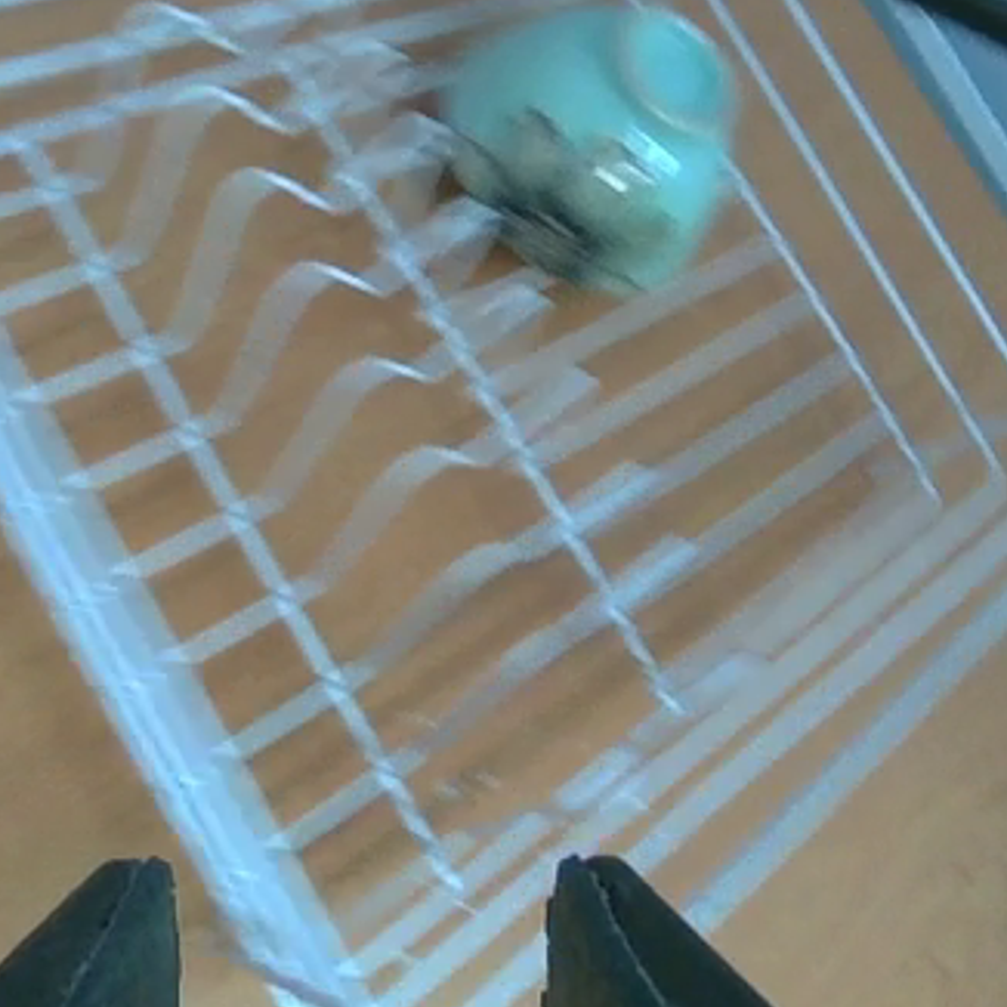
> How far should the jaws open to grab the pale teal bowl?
Approx. 10.0 cm.
